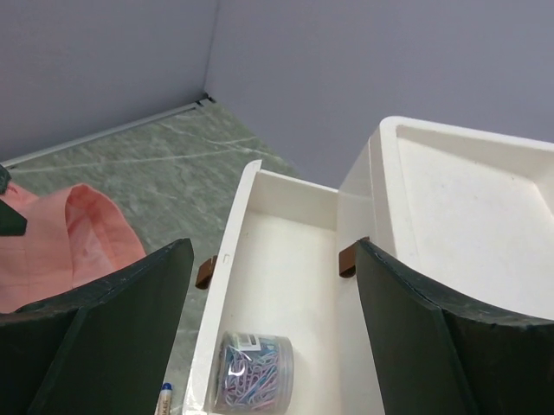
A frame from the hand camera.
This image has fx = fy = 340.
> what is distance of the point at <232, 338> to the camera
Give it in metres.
about 0.265 metres
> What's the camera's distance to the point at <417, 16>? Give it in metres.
about 0.388 metres
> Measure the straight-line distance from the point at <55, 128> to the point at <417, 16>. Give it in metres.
about 0.526 metres
